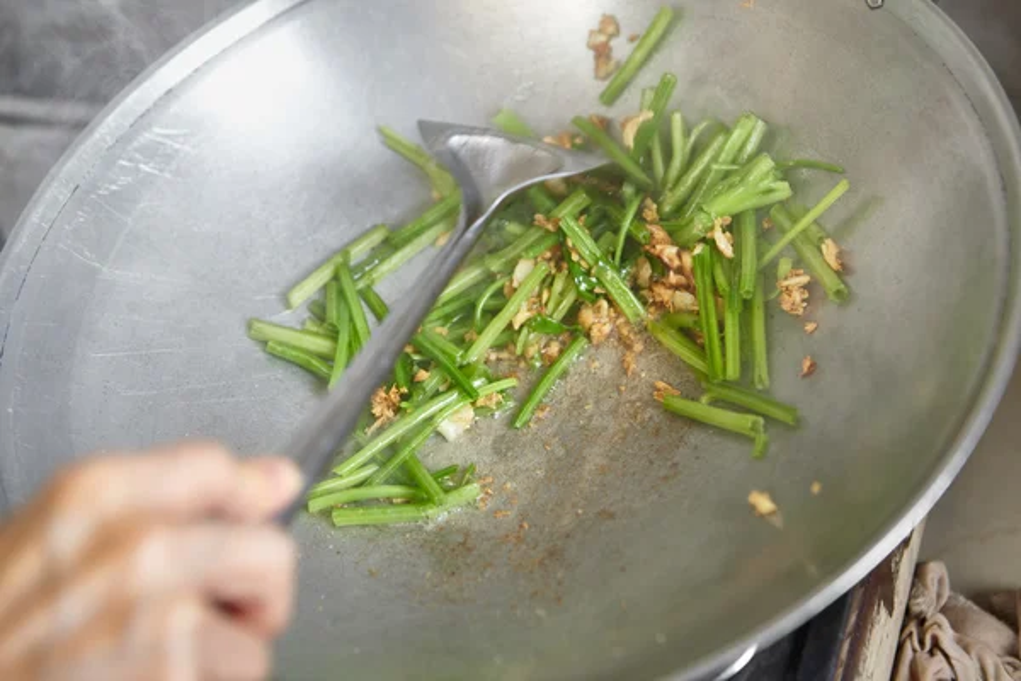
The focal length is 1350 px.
The range from the camera to the green vegetable near (405, 509) is 0.513 m.
Along the camera's viewing axis, the chopped green stem near (414, 424) is 0.533 m out.
Of point (866, 145) and point (618, 41), the more remote from the camera is point (618, 41).
